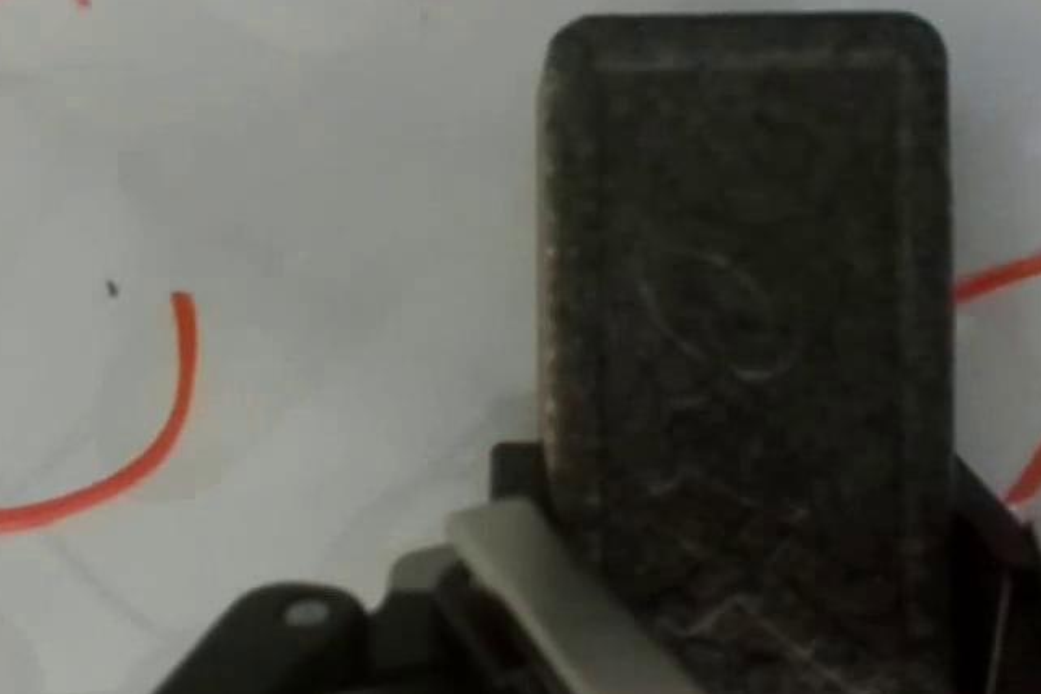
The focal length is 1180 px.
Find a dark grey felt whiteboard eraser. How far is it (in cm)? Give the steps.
Pixel: (744, 129)
Endpoints: (543, 400), (951, 395)
Size in the image = √((951 − 543)² + (400 − 395)²) = 408 px
True size ≈ 4.8 cm
Depth = focal length × true size / size in the image = 1180 × 4.8 / 408 = 13.9 cm
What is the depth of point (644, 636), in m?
0.106
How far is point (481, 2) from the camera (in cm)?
19.0
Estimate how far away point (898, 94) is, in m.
0.140
